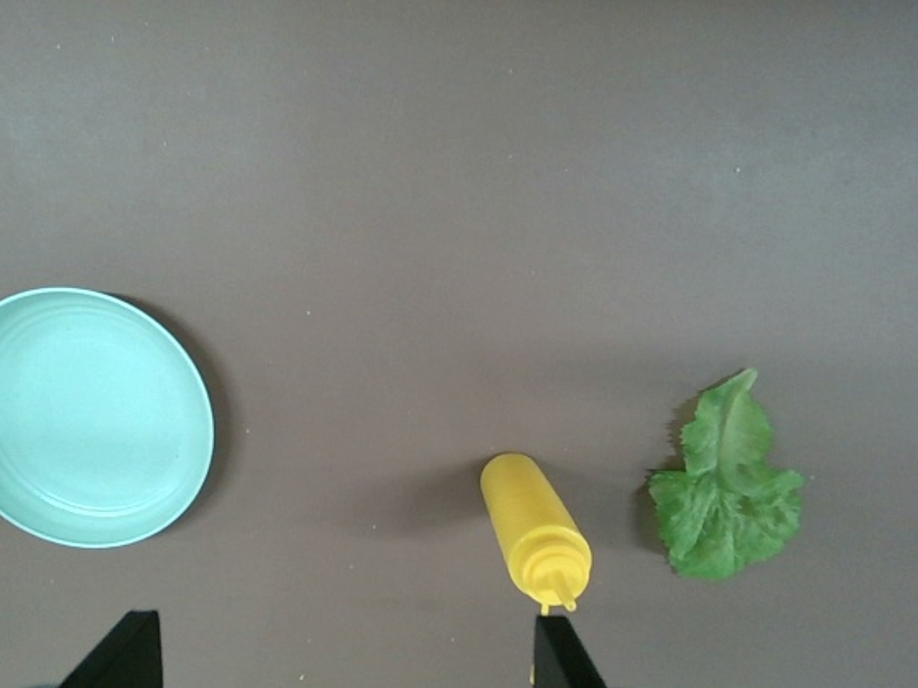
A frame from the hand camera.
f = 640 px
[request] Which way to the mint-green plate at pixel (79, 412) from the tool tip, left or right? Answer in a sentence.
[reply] From the hand's current position, the mint-green plate at pixel (79, 412) is to the left.
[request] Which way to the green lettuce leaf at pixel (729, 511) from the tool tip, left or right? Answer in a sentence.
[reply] From the hand's current position, the green lettuce leaf at pixel (729, 511) is to the right.
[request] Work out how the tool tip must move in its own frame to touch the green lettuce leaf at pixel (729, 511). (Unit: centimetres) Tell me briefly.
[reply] Go 27.3 centimeters right, 6.6 centimeters down and 31.9 centimeters forward.
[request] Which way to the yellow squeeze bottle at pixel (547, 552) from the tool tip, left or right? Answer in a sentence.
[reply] From the hand's current position, the yellow squeeze bottle at pixel (547, 552) is to the right.
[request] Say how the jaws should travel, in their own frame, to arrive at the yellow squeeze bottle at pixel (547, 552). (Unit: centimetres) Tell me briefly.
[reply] You'd move 9.6 centimeters right, 4.7 centimeters down and 18.2 centimeters forward.
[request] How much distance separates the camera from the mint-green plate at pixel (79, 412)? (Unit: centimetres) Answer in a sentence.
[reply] The mint-green plate at pixel (79, 412) appears at a camera distance of 48.0 centimeters.
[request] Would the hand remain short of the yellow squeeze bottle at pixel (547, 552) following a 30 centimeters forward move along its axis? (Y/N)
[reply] N
